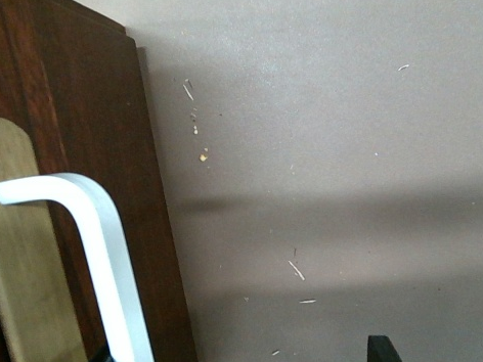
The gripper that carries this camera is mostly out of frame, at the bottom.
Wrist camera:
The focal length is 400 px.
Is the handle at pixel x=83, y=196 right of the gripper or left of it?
Left

